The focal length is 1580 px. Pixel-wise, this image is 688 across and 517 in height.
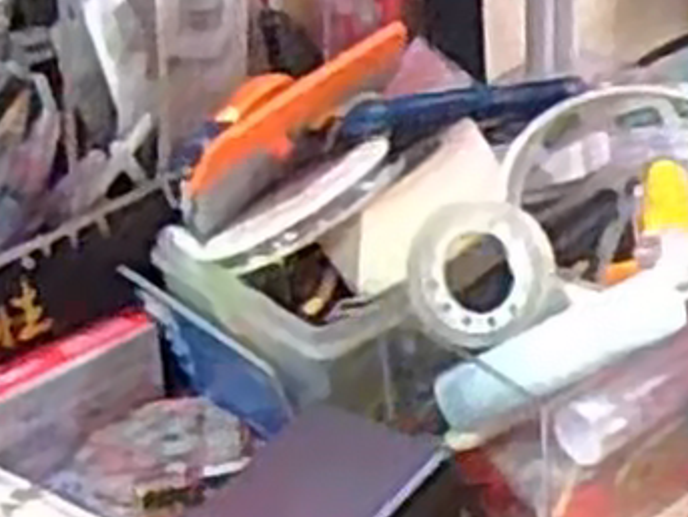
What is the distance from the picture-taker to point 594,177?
0.540 metres

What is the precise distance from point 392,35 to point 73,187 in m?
0.119

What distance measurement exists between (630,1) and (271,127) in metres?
0.310

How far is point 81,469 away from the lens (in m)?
0.520

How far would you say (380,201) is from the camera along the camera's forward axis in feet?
1.627

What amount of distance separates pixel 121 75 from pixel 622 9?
344 millimetres

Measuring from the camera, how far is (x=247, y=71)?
1.760 feet

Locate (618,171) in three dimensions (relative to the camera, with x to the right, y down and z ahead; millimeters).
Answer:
(95, -30, 545)

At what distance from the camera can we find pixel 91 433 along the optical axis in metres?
0.525

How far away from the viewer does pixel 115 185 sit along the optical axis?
52.4 cm

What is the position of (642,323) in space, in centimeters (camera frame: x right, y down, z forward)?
(8.4, 1.8, 44.0)

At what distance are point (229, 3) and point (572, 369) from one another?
0.168m

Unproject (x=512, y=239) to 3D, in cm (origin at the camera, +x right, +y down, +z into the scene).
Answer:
(5.0, -0.6, 46.5)

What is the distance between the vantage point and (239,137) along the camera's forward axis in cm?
50.8

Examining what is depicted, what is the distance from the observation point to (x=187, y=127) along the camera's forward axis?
20.79 inches

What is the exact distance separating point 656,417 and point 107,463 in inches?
6.85

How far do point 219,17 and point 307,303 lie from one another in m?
0.097

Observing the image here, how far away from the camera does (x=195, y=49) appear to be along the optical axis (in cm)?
51.2
